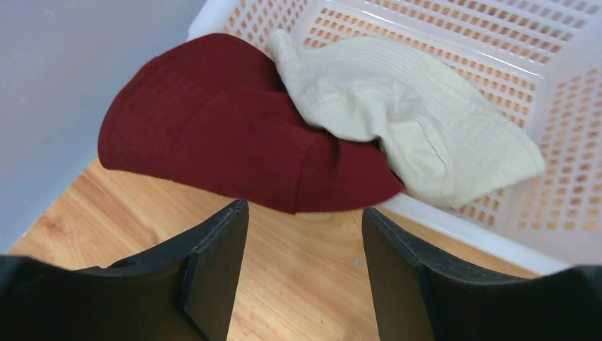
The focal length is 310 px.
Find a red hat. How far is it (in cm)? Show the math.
Position in the image: (206, 129)
Edges: (121, 90), (384, 154)
Size in the image = sqrt((384 - 121)**2 + (154 - 90)**2) = 271 px
Physical size ~ 17.9 cm
Distance = focal length * physical size / size in the image = 310 * 17.9 / 271 = 20.5 cm
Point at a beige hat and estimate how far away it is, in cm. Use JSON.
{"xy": [373, 90], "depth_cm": 21.5}
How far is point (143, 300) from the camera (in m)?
0.06
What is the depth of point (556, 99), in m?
0.30
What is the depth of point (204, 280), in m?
0.09
